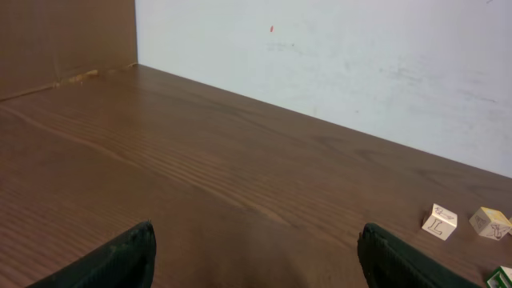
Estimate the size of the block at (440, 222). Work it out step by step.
Physical span ≈ 3.8 cm
Endpoints: (434, 235), (447, 210)
Span in the image = sqrt((447 - 434)^2 + (235 - 210)^2) = 28 px
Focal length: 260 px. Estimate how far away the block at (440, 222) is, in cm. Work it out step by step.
Distance = focal length * physical span / span in the image = 260 * 3.8 / 28 = 35.3 cm
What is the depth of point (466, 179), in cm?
49.5
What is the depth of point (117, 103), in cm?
50.1
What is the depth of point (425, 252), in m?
0.323
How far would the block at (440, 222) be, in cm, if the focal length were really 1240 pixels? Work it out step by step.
Distance = focal length * physical span / span in the image = 1240 * 3.8 / 28 = 168.3 cm
